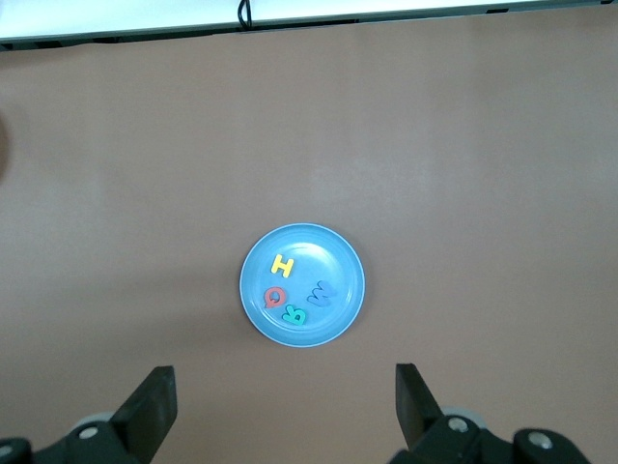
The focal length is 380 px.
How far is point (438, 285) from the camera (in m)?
0.62
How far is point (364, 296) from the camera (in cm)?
61.5
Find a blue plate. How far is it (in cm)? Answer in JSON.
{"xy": [301, 275], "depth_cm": 60.9}
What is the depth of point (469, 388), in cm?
62.1
